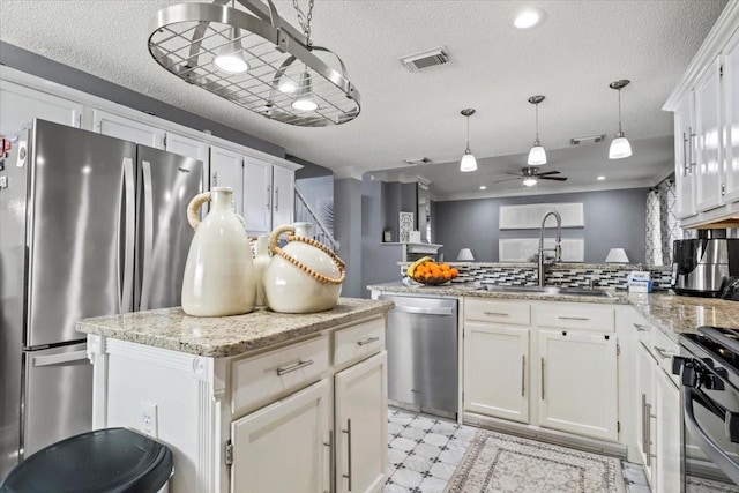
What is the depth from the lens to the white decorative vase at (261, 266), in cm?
144.0
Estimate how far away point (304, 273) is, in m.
1.304
